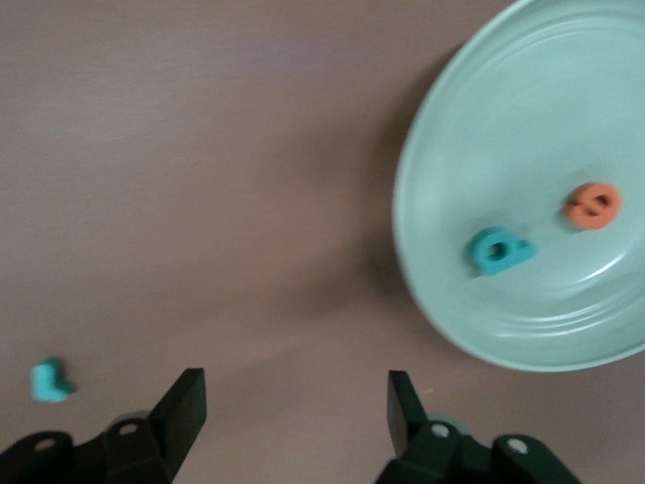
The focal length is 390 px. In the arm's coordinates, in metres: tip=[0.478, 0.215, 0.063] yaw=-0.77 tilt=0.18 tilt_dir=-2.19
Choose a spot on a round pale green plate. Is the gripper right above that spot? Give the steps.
Round pale green plate: pixel (484, 131)
Spot straight below the gripper: (302, 309)
Error right in the image ≈ 0.096 m
Error up in the image ≈ 0.101 m
Image right, in the arm's axes = (cos(yaw), sin(yaw)) = (cos(-0.77), sin(-0.77)) = (0.718, -0.696)
Image up, in the arm's axes = (-sin(yaw), cos(yaw)) = (0.696, 0.718)
Move = error right × image right + error up × image up = 0.096 × (0.718, -0.696) + 0.101 × (0.696, 0.718) = (0.139, 0.006) m
Goal = tip + move = (0.478, 0.215) + (0.139, 0.006) = (0.617, 0.221) m
Distance to move = √(0.139² + 0.006²) = 0.139 m
Lined up (within 0.02 m)? 0.139 ≥ 0.02, so no
